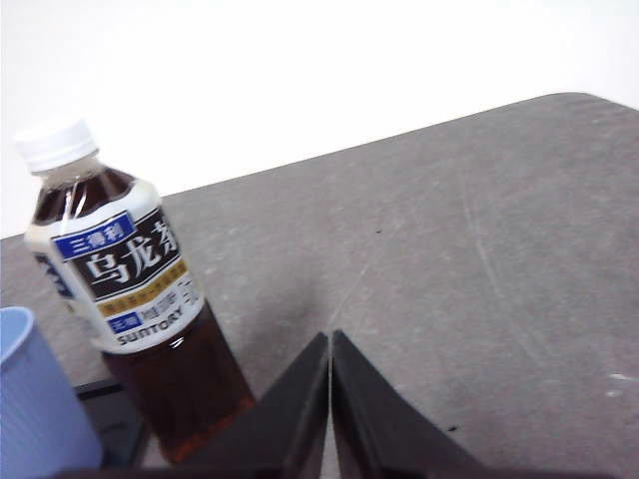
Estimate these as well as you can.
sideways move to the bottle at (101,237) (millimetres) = 101 to the left
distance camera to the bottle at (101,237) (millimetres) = 200
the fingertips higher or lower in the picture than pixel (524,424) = higher
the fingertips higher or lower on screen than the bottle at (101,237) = lower
